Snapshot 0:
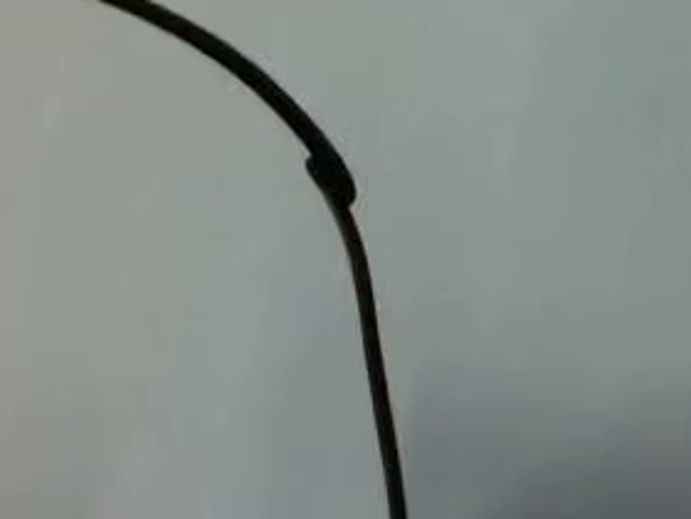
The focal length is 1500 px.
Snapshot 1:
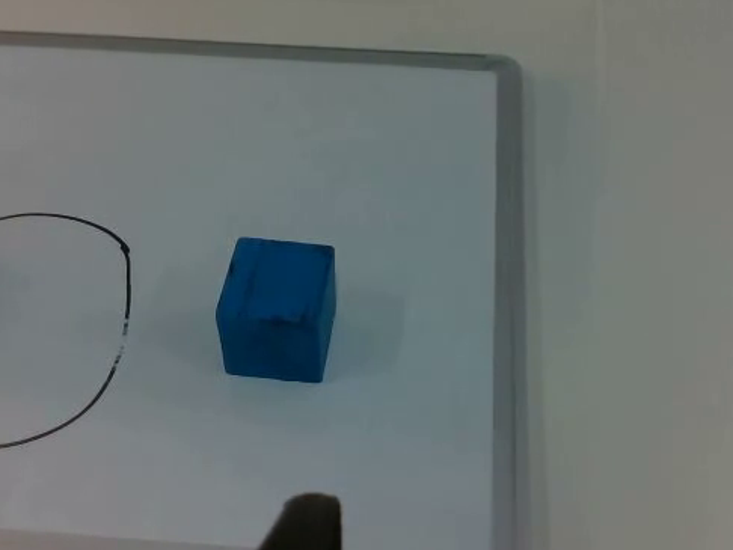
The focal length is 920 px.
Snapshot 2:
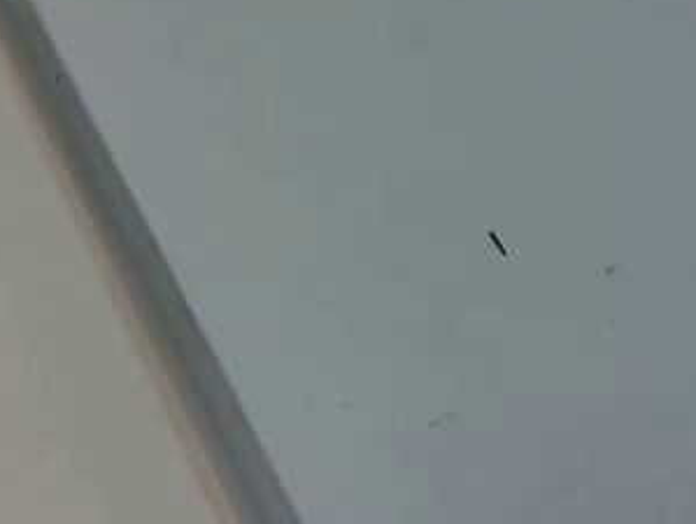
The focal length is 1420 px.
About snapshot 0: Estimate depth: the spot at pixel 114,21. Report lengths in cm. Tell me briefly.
I'd say 18.6 cm.

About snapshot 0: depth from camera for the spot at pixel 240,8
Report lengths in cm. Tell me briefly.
The depth is 18.2 cm.

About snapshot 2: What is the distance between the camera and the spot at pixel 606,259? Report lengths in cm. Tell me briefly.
49.7 cm from the camera.

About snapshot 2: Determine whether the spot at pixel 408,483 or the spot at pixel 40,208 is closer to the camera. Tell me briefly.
The spot at pixel 408,483 is closer to the camera.

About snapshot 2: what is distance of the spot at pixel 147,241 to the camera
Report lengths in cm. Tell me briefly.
It's about 52.0 cm away.

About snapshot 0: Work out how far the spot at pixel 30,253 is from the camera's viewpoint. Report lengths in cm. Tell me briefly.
The camera is 18.4 cm from the spot at pixel 30,253.

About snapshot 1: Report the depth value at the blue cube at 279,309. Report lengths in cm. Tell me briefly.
About 42.5 cm.

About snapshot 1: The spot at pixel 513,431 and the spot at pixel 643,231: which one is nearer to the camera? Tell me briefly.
Going with the spot at pixel 513,431.

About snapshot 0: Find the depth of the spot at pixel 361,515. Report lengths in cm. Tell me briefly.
Roughly 16.7 cm from the viewpoint.

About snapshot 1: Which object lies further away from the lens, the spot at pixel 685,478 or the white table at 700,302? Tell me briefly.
The white table at 700,302 is the farther one.

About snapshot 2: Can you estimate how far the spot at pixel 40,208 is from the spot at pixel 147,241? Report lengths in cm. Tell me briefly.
The distance is about 4.6 cm.

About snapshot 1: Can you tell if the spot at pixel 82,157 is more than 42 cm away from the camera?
Yes

